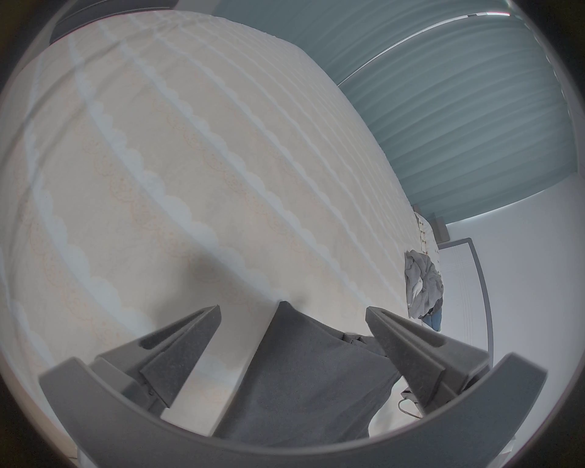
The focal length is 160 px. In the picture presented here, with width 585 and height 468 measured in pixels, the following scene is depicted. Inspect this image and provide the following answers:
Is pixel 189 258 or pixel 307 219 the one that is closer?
pixel 189 258

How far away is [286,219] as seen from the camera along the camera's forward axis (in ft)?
0.552

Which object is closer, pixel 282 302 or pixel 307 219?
pixel 282 302

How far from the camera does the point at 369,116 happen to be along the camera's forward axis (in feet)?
3.349

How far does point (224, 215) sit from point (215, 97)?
155 millimetres

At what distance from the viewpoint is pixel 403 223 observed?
2.000ft

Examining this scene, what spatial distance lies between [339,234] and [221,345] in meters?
0.197

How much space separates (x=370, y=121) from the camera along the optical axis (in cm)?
104.5

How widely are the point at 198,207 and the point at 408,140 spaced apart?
1.566m

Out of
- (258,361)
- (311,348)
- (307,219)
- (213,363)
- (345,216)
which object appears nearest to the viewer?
(213,363)

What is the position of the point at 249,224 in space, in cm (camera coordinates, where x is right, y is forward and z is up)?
(-3.7, 13.9, 0.9)

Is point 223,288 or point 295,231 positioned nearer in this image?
point 223,288

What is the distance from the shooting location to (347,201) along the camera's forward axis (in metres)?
0.273

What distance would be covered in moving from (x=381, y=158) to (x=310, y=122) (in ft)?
2.075

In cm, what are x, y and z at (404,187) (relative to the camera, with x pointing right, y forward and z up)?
(110.9, 131.4, 45.7)

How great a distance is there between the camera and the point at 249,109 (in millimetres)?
174

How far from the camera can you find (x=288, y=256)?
0.517 ft

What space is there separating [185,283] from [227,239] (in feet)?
0.154

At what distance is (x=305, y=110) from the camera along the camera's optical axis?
27.6cm

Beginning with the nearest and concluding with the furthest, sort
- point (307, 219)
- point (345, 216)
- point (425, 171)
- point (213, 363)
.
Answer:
point (213, 363) → point (307, 219) → point (345, 216) → point (425, 171)

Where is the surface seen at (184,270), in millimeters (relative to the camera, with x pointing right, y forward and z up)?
(-75, 96, -25)

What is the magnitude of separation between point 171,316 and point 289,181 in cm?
17.6

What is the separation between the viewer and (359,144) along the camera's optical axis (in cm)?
47.9
